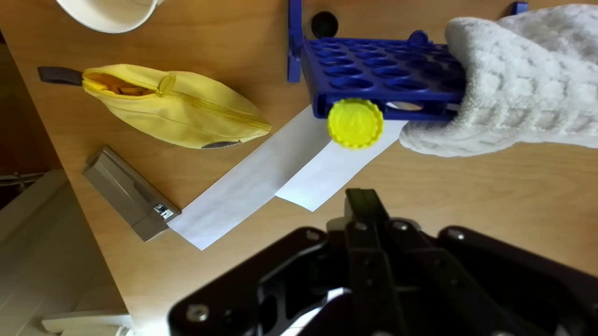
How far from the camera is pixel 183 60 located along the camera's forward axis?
41.1 cm

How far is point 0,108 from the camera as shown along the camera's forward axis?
1191 millimetres

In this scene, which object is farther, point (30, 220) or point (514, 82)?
point (30, 220)

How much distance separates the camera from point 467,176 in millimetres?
517

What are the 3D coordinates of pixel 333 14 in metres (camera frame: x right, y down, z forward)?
(0.038, -0.179, 0.394)

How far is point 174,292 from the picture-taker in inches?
23.74

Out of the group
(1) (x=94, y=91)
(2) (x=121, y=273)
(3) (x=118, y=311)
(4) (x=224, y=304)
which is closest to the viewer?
(4) (x=224, y=304)

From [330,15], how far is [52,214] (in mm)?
1092

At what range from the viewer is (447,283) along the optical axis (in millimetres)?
89

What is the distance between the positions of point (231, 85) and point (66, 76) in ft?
0.56

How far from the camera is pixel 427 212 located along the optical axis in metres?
0.55

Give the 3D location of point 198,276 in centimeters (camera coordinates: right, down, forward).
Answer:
(-17.4, 18.2, 58.7)

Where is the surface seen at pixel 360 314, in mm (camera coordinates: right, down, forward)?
(13, 32, 76)

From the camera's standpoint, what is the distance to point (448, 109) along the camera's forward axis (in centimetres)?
20.7

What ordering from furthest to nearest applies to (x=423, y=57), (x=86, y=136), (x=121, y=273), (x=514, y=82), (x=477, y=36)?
1. (x=121, y=273)
2. (x=86, y=136)
3. (x=423, y=57)
4. (x=477, y=36)
5. (x=514, y=82)

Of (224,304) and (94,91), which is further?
(94,91)

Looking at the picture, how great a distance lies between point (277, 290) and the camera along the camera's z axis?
101mm

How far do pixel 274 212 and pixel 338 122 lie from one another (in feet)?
1.16

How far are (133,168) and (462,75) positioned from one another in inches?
16.73

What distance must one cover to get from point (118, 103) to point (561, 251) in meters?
0.73

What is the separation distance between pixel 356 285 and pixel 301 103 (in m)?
0.38

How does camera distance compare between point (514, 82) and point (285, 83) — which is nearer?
point (514, 82)

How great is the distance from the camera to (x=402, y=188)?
0.52m
